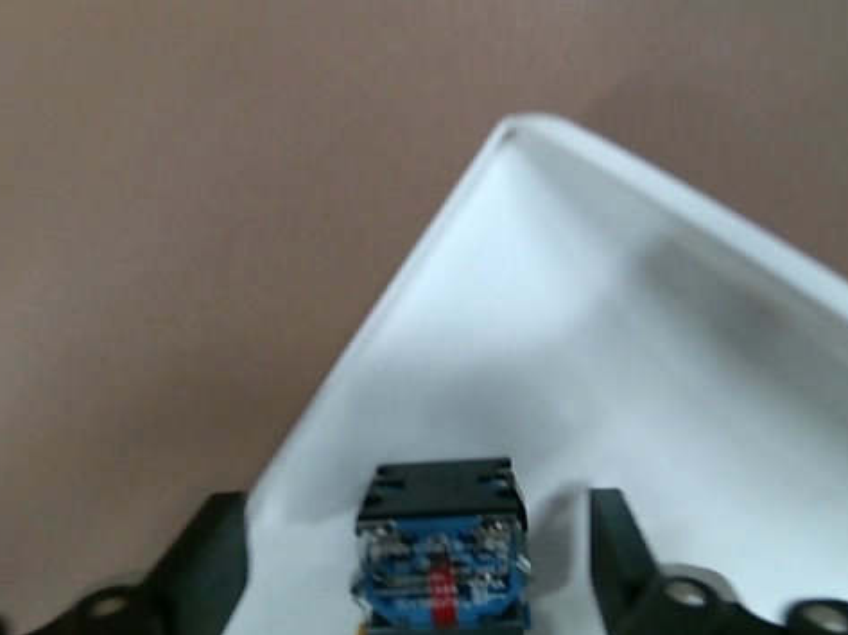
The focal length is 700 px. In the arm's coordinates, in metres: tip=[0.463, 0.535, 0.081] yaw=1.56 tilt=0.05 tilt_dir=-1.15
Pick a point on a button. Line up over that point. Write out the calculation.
Button: pixel (443, 562)
Spot straight below the gripper: (417, 511)
Error right in the picture ~ 0.007 m
Error up in the picture ~ -0.005 m
Picture right, in the arm's axes = (cos(yaw), sin(yaw)) = (cos(1.56), sin(1.56)) = (0.011, 1.000)
Picture up, in the arm's axes = (-sin(yaw), cos(yaw)) = (-1.000, 0.011)
Move = error right * picture right + error up * picture up = 0.007 * (0.011, 1.000) + (-0.005) * (-1.000, 0.011) = (0.005, 0.007) m
New position = tip + move = (0.463, 0.535) + (0.005, 0.007) = (0.468, 0.542) m
Length of the move = sqrt(0.005**2 + 0.007**2) = 0.009 m
Lined up before moving (within 0.02 m)? 0.009 < 0.02, so yes
